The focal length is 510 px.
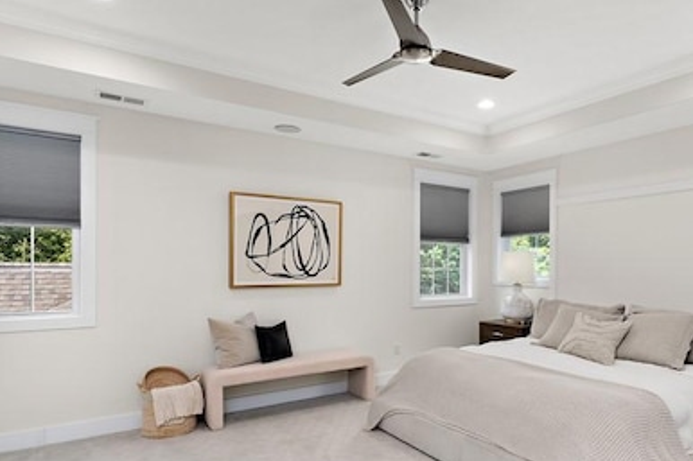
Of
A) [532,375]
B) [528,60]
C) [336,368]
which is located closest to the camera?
[532,375]

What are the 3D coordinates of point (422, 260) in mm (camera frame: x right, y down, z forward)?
(910, 361, 5865)

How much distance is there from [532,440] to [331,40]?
9.02 feet

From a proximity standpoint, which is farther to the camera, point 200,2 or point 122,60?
point 122,60

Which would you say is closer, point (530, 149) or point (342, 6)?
point (342, 6)

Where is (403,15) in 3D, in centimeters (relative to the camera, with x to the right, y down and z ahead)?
(29, -102, 251)

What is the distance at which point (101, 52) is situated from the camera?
371 centimetres

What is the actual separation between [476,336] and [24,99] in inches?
187

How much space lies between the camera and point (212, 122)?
4.66 m

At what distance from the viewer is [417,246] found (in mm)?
5639

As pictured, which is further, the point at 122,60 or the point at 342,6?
the point at 122,60

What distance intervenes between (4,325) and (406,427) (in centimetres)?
286

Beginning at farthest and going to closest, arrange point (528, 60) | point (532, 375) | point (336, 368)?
1. point (336, 368)
2. point (528, 60)
3. point (532, 375)

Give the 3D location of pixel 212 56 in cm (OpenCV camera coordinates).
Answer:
(-90, -121, 392)

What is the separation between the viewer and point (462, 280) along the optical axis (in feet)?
20.1

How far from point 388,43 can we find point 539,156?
2527 millimetres

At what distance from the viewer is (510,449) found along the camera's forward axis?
2662 millimetres

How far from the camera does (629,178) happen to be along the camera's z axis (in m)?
4.45

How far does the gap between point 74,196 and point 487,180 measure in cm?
419

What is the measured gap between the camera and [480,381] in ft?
10.4

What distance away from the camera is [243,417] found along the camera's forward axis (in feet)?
14.6

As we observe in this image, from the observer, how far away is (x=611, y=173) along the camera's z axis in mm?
4619

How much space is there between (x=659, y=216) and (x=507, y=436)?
8.83 feet
